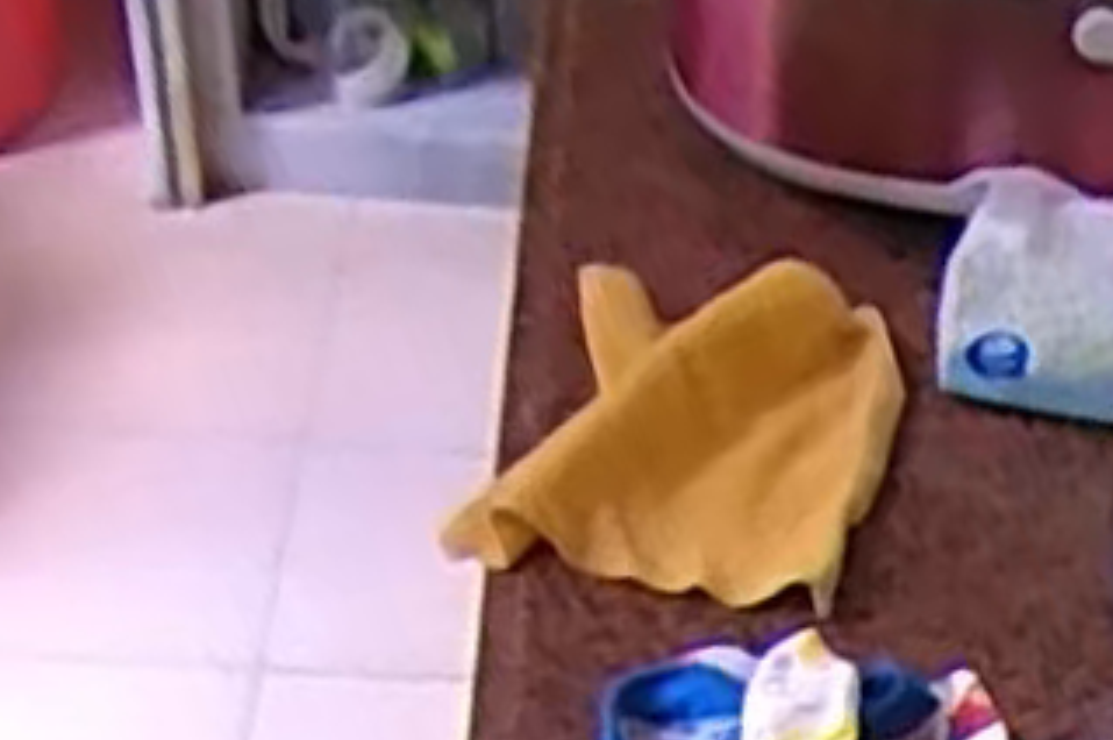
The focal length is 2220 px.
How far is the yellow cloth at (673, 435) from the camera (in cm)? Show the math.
Opposite edges: (451, 514), (868, 514)
Actual size ~ 16.3 cm
Size in pixels = 868 - 451 = 417 px
Distance from the camera = focal length * actual size / size in pixels = 2220 * 16.3 / 417 = 86.8 cm
